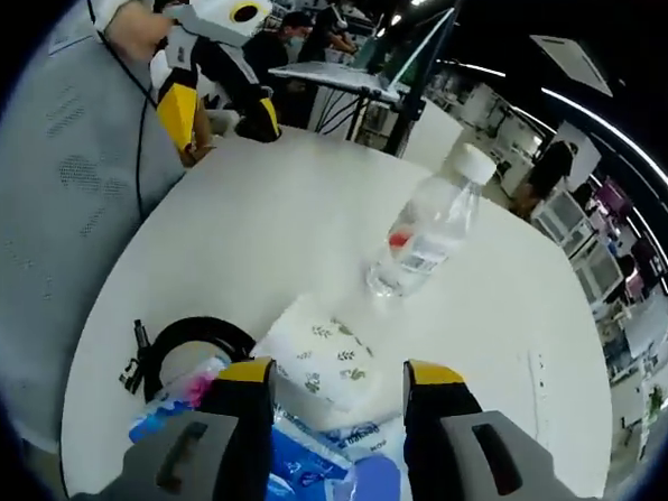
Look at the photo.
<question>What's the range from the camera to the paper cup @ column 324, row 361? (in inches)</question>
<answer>5.3</answer>
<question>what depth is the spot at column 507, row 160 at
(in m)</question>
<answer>3.164</answer>
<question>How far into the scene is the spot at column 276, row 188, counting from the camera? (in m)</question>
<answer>0.327</answer>
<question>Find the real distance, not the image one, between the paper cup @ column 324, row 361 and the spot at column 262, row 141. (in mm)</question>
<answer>416</answer>
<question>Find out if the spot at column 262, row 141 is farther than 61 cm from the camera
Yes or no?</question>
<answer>no</answer>
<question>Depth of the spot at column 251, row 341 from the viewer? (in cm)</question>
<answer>18.2</answer>
